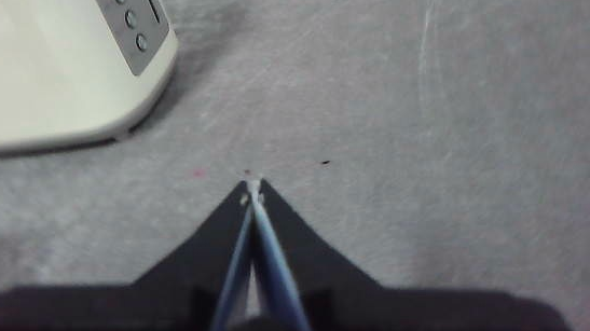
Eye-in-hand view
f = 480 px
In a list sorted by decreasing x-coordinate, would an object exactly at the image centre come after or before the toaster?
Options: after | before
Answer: before
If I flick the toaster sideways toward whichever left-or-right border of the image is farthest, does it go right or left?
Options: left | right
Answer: right
